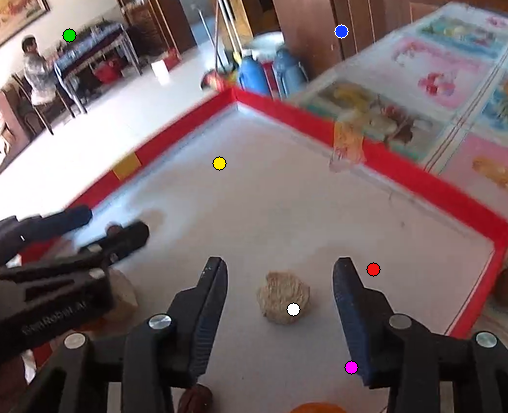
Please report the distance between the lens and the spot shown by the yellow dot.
~23.2 cm
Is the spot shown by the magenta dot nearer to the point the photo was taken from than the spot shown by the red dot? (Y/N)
Y
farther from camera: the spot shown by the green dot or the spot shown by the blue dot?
the spot shown by the green dot
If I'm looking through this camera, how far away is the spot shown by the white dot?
~13.0 cm
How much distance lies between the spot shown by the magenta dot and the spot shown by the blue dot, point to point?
~138.7 cm
